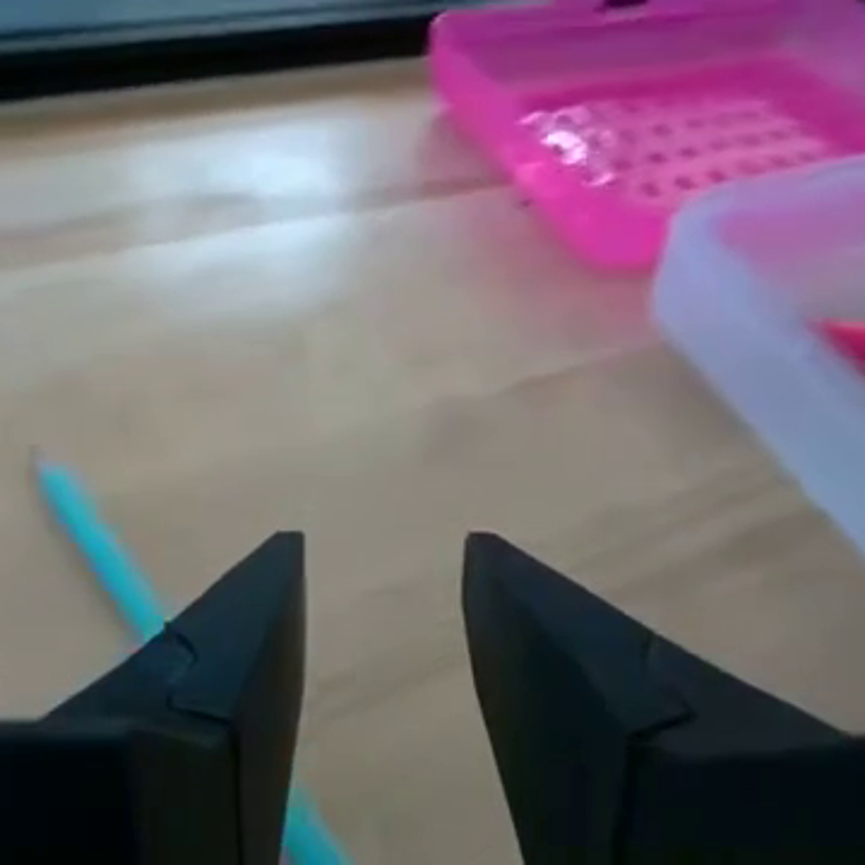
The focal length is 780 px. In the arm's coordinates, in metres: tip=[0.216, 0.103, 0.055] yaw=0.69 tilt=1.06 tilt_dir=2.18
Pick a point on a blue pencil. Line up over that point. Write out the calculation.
Blue pencil: pixel (106, 541)
Where the gripper would land: (326, 735)
Offset right in the picture ~ -0.052 m
Offset up in the picture ~ 0.041 m
Picture right, in the arm's axes = (cos(yaw), sin(yaw)) = (cos(0.69), sin(0.69)) = (0.771, 0.637)
Picture up, in the arm's axes = (-sin(yaw), cos(yaw)) = (-0.637, 0.771)
Move = offset right * picture right + offset up * picture up = -0.052 * (0.771, 0.637) + 0.041 * (-0.637, 0.771) = (-0.066, -0.002) m
New position = tip + move = (0.216, 0.103) + (-0.066, -0.002) = (0.150, 0.101) m
Distance to move = sqrt((-0.066)**2 + (-0.002)**2) = 0.066 m
Lined up before moving (within 0.02 m)? 0.066 >= 0.02, so no
